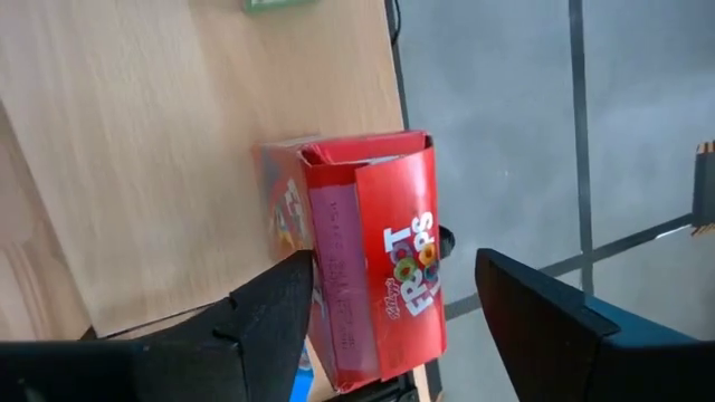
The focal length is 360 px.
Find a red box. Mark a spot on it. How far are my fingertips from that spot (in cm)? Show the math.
Where the fingertips would meet: at (399, 262), depth ≈ 10.9 cm
Red box: at (349, 188), depth ≈ 9.3 cm
Forward = object depth − fingertip depth = 9.3 − 10.9 = -1.6 cm
Right of the fingertips ≈ -1.4 cm
Down from the fingertips ≈ -2.2 cm
Total distance = √(forward² + right² + down²) = √((-1.6)² + (-1.4)² + (-2.2)²) = 3.1 cm
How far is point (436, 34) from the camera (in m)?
1.31
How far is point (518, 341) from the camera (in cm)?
8.1
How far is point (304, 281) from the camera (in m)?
0.09
